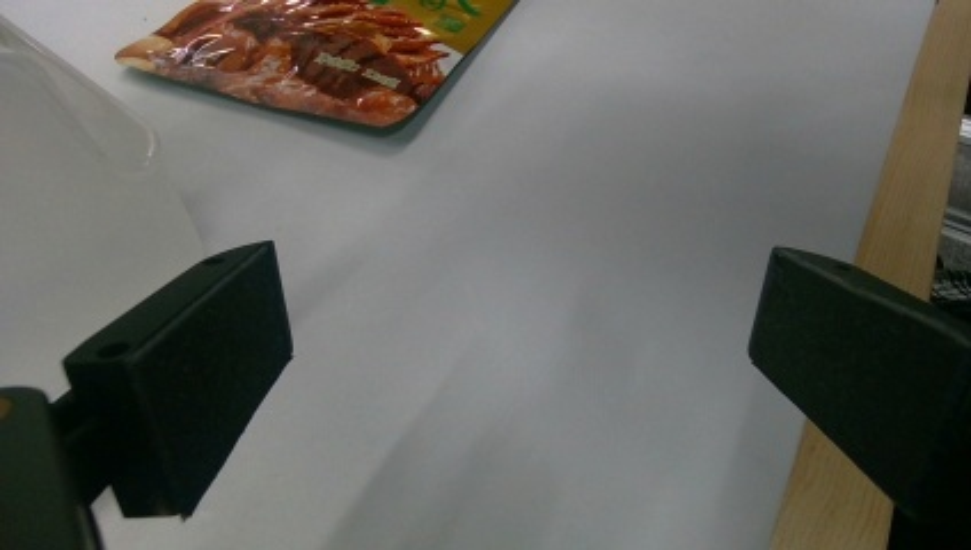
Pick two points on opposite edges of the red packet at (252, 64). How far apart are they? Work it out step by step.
Physical span: about 16.5 cm
Edge pixels: (124, 64), (461, 64)
Span in the image = 461 - 124 = 337 px
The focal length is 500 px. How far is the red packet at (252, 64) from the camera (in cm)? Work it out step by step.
Depth = focal length * physical span / span in the image = 500 * 16.5 / 337 = 24.5 cm
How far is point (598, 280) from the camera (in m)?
0.176
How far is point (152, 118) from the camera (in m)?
0.228
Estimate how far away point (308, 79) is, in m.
0.233
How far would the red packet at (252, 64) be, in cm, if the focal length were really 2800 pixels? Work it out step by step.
Depth = focal length * physical span / span in the image = 2800 * 16.5 / 337 = 137.1 cm
